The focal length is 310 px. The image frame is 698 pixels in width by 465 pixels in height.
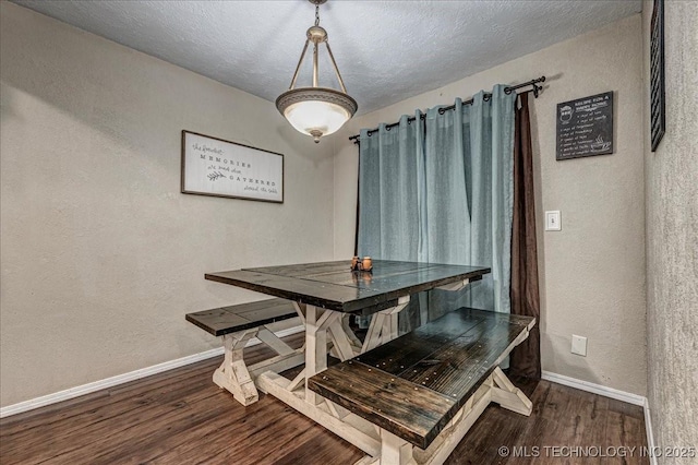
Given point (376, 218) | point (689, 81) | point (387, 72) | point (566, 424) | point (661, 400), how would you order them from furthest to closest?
point (376, 218) → point (387, 72) → point (566, 424) → point (661, 400) → point (689, 81)

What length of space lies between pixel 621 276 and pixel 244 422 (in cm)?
229

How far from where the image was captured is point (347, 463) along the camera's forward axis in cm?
135

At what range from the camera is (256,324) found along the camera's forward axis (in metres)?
1.90

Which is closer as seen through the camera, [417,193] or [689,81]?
[689,81]

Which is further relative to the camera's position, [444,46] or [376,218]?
[376,218]

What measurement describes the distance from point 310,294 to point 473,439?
3.53 ft

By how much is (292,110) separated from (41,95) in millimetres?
1523

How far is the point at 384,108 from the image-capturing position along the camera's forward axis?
123 inches

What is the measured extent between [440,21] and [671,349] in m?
1.93

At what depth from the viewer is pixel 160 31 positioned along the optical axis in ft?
6.49

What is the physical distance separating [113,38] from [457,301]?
10.0 ft

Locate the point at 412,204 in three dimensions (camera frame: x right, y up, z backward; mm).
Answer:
(559, 243, -2744)

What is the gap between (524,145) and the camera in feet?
7.06

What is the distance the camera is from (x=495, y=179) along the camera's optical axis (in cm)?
222

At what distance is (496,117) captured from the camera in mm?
2234

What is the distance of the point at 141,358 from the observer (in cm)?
219

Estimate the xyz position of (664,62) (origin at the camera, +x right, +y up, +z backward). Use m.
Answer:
(1.05, 0.57, -1.05)

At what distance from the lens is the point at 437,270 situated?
1.99m

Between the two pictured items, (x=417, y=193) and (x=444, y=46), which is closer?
(x=444, y=46)

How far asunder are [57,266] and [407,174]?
2535 millimetres

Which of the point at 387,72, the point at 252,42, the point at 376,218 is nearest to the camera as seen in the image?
the point at 252,42

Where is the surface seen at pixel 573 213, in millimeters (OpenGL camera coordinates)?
(1443, 123, -2018)
